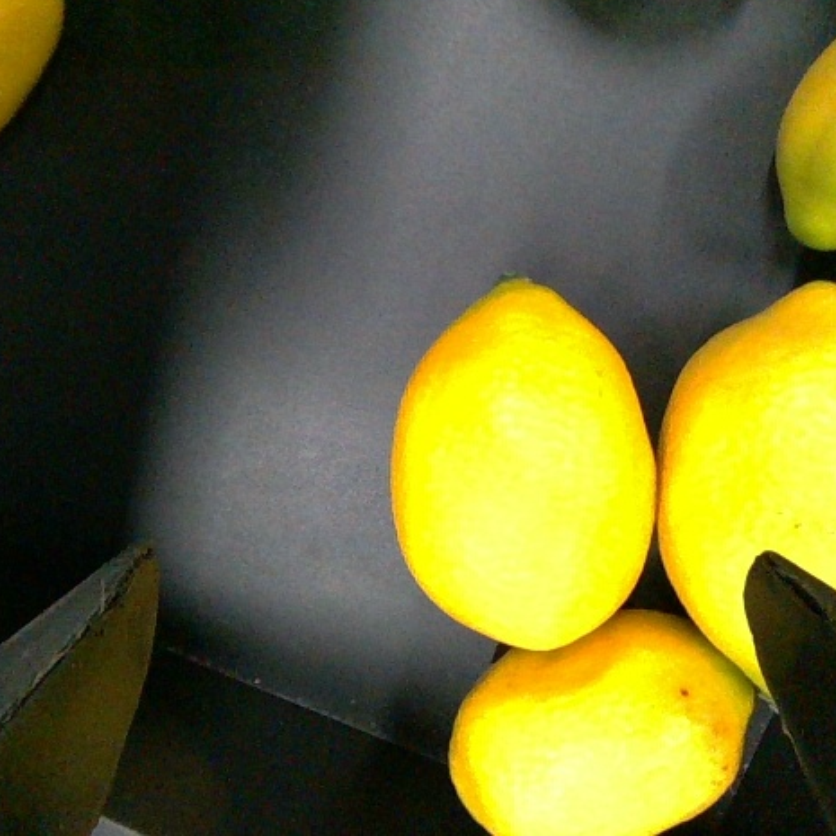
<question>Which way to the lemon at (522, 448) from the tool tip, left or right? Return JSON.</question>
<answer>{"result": "right"}</answer>
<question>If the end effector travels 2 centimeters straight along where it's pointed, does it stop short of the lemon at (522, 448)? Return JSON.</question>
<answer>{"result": true}</answer>
